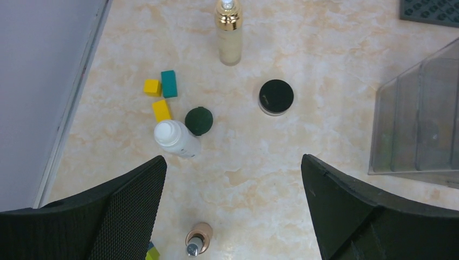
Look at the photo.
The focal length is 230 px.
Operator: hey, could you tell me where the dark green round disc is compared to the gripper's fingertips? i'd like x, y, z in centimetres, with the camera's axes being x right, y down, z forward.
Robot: (-6.1, -4.0, 28.1)
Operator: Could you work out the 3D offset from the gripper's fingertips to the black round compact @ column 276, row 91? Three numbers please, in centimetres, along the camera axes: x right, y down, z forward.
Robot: (7.7, -8.8, 26.9)
